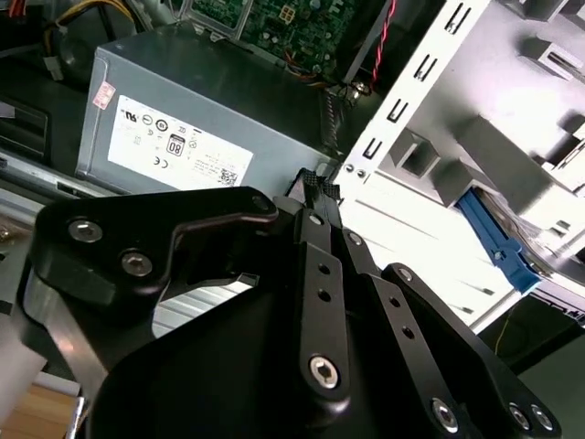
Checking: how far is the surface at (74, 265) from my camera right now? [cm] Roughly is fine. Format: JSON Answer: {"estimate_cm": 7}
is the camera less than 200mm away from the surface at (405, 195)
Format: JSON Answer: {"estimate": false}
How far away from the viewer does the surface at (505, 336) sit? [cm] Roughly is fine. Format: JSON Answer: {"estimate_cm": 164}
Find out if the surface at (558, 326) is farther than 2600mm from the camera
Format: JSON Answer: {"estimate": false}
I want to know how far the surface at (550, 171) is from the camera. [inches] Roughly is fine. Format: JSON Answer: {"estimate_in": 14}
